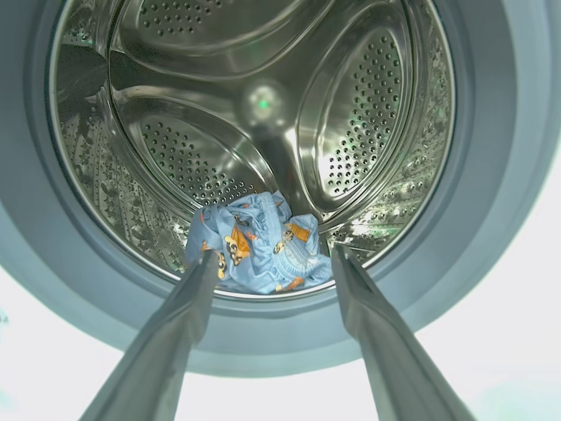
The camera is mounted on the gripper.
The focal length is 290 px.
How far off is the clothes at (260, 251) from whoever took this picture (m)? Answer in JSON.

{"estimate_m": 0.293}

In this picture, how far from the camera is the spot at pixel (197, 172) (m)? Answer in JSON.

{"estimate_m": 0.489}

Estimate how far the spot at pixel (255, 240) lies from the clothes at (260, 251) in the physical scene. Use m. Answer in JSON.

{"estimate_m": 0.014}

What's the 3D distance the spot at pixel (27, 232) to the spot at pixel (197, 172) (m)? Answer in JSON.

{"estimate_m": 0.342}

